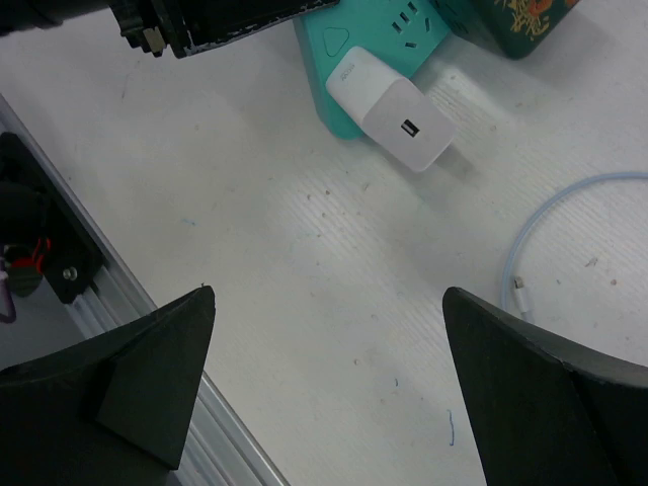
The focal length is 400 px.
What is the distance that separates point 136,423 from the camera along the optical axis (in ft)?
0.29

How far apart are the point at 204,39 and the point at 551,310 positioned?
235 millimetres

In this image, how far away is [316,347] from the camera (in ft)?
0.97

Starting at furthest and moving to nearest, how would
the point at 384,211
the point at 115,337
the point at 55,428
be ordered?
the point at 384,211, the point at 115,337, the point at 55,428

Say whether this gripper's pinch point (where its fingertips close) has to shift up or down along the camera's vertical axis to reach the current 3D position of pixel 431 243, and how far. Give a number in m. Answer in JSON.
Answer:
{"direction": "up", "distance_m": 0.022}

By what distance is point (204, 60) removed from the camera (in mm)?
329

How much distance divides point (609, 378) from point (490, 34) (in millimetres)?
185

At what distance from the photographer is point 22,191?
0.37 m

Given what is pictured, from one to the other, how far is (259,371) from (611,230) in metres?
0.26

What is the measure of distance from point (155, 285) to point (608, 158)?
35.4cm

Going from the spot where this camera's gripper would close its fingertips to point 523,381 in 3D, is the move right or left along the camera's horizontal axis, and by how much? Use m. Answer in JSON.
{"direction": "right", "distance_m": 0.045}

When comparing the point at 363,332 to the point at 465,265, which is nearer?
the point at 465,265

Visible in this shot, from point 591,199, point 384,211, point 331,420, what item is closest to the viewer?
point 591,199

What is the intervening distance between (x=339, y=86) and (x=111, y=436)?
0.629ft

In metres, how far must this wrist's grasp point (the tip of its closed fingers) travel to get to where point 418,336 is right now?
0.14

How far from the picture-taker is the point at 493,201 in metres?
0.24

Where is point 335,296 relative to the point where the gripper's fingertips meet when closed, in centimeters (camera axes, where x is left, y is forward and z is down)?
(-0.4, 14.0, 1.6)

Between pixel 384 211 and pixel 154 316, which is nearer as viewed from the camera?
pixel 154 316

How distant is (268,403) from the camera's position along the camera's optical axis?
315 millimetres

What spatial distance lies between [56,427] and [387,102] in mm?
182

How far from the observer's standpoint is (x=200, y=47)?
180 mm

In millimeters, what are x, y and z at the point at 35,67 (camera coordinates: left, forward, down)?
(316, 419, -194)

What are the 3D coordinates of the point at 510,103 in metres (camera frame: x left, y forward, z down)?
(-0.108, 0.239, -0.088)

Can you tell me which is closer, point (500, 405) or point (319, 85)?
point (500, 405)

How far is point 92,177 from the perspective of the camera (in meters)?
0.39

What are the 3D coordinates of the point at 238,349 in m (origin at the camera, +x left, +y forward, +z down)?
(0.077, 0.326, 0.082)

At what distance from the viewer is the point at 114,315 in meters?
0.38
